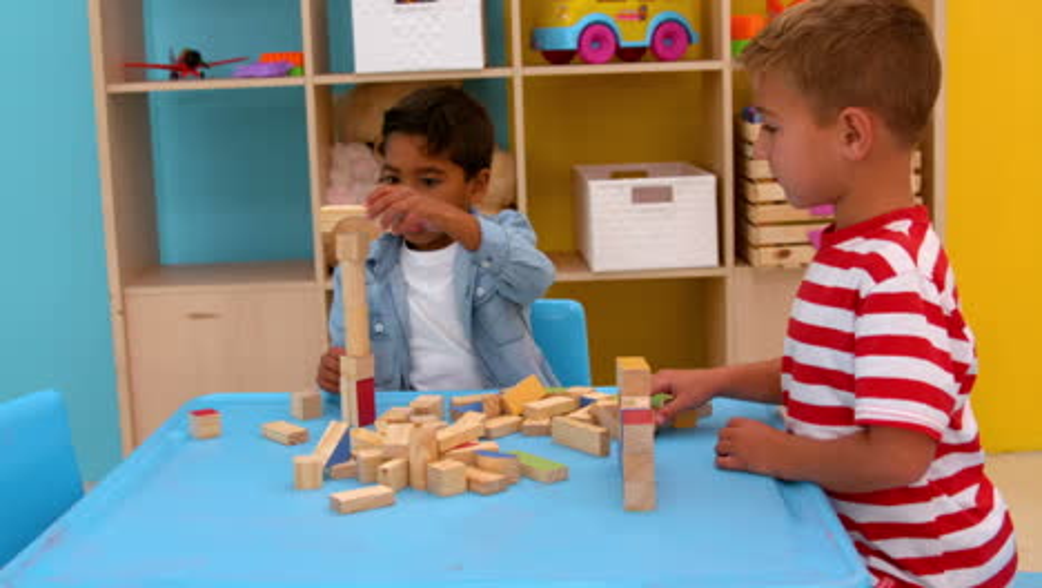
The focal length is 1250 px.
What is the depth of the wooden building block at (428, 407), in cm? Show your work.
Endpoints: (409, 406), (444, 406)
True size ≈ 3.8 cm
Size in pixels = 444 - 409 = 35 px
Depth = focal length × true size / size in pixels = 1250 × 3.8 / 35 = 135.7 cm
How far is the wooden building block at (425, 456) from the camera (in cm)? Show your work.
Endpoints: (424, 422), (423, 490)
True size ≈ 6.1 cm
Size in pixels = √((424 - 423)² + (490 - 422)²) = 68 px
Depth = focal length × true size / size in pixels = 1250 × 6.1 / 68 = 112.1 cm
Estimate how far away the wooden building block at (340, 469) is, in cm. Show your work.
Endpoints: (327, 471), (357, 467)
True size ≈ 2.8 cm
Size in pixels = √((357 - 327)² + (471 - 467)²) = 30 px
Depth = focal length × true size / size in pixels = 1250 × 2.8 / 30 = 116.7 cm
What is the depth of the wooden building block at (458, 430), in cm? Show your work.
Endpoints: (436, 435), (486, 419)
True size ≈ 5.2 cm
Size in pixels = √((486 - 436)² + (435 - 419)²) = 52 px
Depth = focal length × true size / size in pixels = 1250 × 5.2 / 52 = 125.0 cm
